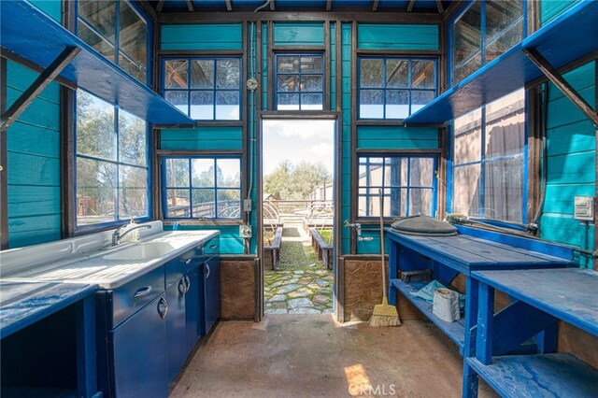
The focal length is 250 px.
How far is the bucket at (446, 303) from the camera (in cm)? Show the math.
Opposite edges: (446, 288), (446, 322)
Physical span ~ 25.0 cm
Apparent span = 322 - 288 = 34 px
Depth = focal length * physical span / apparent span = 250 * 25.0 / 34 = 183.8 cm
